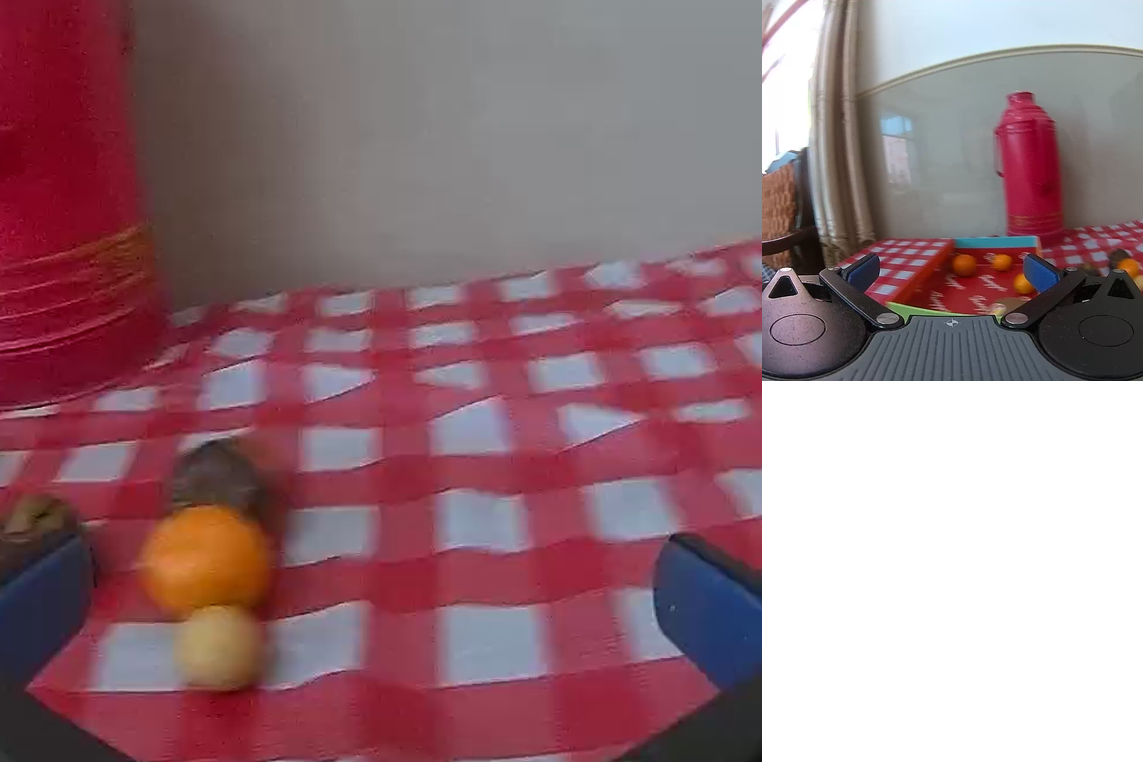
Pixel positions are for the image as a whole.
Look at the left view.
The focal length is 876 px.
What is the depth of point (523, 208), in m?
0.550
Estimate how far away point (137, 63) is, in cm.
51.9
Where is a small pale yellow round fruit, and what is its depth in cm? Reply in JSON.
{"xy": [223, 645], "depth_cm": 22.9}
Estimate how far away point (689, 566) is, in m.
0.117
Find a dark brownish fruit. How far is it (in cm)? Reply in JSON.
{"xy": [223, 475], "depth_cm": 29.4}
